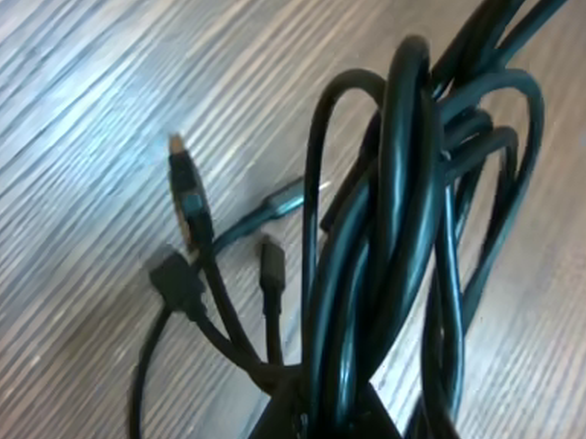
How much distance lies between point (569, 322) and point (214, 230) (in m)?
0.201

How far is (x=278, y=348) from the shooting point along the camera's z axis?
0.210 metres

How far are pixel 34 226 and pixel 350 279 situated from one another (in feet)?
0.508

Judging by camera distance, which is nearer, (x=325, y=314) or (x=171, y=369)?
(x=325, y=314)

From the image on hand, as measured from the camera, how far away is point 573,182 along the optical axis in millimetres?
267

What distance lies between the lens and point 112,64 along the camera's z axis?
203 millimetres

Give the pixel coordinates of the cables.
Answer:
(396, 211)

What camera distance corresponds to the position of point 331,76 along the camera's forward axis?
228mm

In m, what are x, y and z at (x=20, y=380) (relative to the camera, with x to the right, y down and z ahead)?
(-0.099, 0.059, 0.189)

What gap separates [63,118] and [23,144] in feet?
0.056

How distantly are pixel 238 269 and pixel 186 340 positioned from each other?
3.6 cm

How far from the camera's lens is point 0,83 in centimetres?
19.2

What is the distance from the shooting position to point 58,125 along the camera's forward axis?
196 millimetres

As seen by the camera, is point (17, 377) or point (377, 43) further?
point (377, 43)

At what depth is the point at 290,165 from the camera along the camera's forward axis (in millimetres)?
222

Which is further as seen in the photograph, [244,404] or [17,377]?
[244,404]

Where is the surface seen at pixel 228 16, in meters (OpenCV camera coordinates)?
(-0.027, -0.087, 0.216)

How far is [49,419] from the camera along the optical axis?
0.627ft
